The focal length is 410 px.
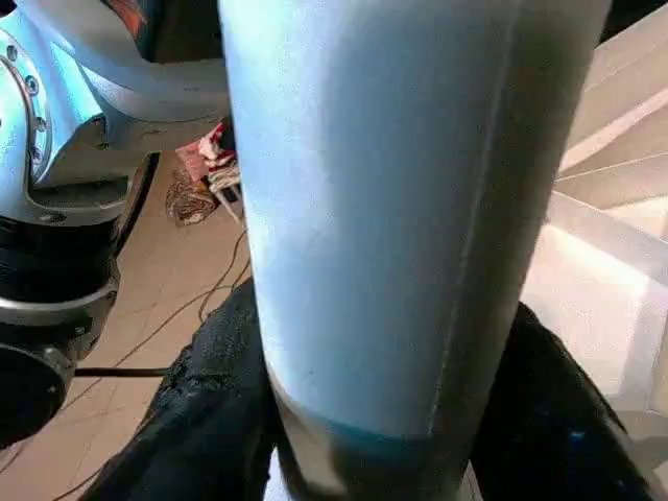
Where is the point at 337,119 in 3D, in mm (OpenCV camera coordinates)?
(0, -14, 43)

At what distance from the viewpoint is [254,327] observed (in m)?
0.076

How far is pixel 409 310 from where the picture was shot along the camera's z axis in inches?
2.09

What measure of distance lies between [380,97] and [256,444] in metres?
0.055

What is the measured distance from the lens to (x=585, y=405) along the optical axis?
0.062 m

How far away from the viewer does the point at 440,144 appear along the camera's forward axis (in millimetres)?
43

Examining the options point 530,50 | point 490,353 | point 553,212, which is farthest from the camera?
point 553,212

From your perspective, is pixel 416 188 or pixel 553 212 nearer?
pixel 416 188

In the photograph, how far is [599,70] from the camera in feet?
1.257

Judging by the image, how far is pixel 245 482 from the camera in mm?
61

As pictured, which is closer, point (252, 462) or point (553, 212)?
point (252, 462)

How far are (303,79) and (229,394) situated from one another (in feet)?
0.156

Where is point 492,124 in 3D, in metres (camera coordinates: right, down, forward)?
(0.016, -0.013, 0.043)

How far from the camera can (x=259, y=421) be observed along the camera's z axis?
0.216 ft

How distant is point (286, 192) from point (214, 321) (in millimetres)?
39

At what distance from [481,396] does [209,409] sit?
0.043m

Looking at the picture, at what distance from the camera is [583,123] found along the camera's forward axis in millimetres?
349
